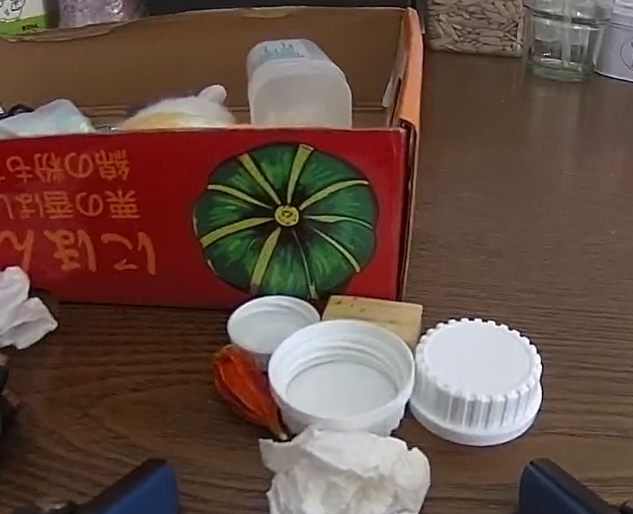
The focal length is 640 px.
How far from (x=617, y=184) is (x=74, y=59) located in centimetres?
35.9

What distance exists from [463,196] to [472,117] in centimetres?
12.6

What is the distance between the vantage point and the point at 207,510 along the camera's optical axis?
0.508ft

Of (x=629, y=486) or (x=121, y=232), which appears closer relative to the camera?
(x=629, y=486)

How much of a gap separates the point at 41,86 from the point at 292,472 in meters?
0.385

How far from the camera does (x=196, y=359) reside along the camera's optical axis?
0.206m

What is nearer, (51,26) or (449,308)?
(449,308)

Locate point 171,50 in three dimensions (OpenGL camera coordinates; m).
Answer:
(-0.096, 0.138, -0.403)

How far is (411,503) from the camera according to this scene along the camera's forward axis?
0.143 metres

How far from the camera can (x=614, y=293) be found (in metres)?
0.233

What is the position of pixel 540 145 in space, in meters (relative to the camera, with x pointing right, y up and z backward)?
(0.135, 0.070, -0.369)

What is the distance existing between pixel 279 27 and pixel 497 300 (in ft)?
0.792

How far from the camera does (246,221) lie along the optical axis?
0.202 m

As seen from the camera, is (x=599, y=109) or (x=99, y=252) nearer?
(x=99, y=252)

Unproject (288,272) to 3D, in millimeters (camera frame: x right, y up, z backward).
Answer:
(-9, -5, -211)

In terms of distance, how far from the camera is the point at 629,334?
211 mm

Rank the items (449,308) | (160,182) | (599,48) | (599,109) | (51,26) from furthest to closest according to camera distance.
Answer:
1. (51,26)
2. (599,48)
3. (599,109)
4. (449,308)
5. (160,182)

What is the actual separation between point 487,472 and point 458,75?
0.401 m

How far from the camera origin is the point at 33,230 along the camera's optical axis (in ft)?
0.701

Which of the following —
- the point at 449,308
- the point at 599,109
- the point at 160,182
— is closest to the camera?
the point at 160,182

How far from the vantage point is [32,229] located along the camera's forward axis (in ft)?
0.701

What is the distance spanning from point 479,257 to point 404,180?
0.082m

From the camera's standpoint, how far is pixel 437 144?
365 mm
